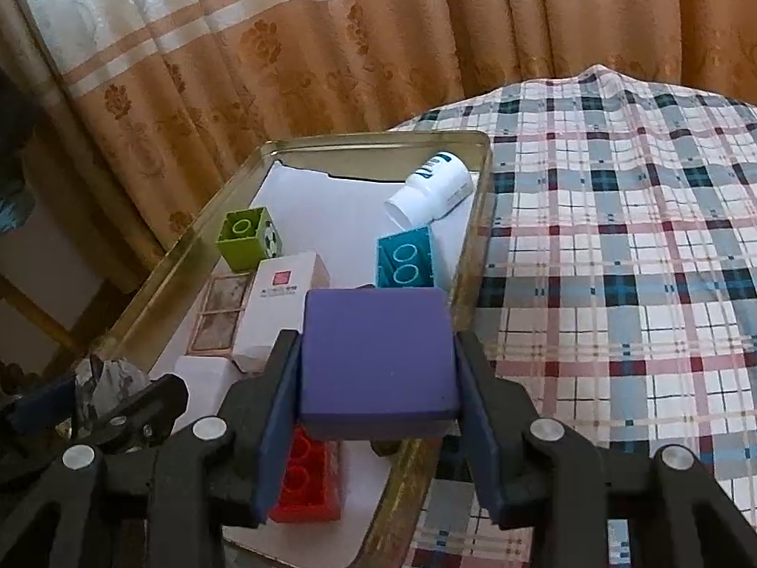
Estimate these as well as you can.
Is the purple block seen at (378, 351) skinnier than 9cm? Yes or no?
yes
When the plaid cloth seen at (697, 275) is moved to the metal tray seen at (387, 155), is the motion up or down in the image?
up
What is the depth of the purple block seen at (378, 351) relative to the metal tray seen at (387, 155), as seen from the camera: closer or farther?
closer
